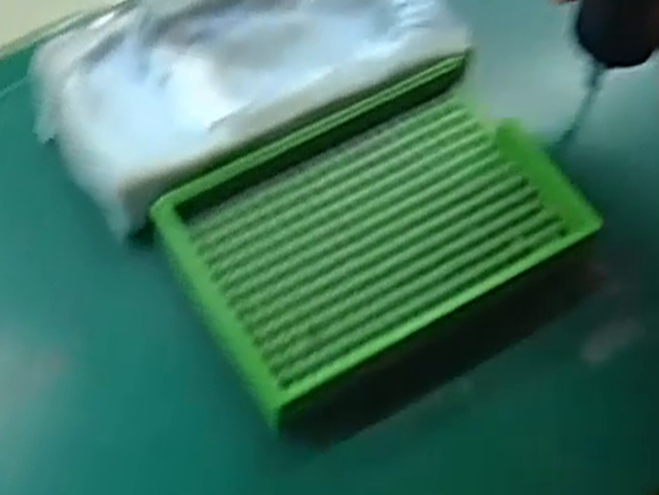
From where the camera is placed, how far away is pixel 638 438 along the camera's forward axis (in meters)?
0.376

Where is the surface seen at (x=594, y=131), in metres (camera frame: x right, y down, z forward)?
(0.101, -0.045, 0.412)

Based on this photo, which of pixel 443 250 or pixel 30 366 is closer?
pixel 443 250

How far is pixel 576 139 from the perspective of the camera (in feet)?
1.355

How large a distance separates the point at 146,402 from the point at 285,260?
0.199m

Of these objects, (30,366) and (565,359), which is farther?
(30,366)

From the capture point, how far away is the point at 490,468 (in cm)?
36.5

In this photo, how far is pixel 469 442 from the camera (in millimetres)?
368

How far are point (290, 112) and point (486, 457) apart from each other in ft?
0.475

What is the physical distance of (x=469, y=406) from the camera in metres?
0.374

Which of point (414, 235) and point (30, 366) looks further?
point (30, 366)

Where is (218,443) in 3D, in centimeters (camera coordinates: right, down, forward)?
(-6.1, 10.6, 56.1)

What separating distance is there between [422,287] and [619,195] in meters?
0.089

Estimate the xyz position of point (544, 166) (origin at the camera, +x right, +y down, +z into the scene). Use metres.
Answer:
(0.082, -0.031, 0.409)

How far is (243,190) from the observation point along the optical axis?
0.392 meters

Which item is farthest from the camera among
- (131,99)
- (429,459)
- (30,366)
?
(30,366)

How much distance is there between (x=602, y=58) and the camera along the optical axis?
399mm

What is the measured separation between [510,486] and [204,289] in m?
0.125

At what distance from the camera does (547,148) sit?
412 millimetres

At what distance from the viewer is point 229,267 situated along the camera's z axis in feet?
1.239

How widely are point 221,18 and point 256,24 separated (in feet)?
0.050

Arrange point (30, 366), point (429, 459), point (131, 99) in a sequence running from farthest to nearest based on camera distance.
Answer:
1. point (30, 366)
2. point (131, 99)
3. point (429, 459)

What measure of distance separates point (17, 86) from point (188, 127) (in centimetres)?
8.7
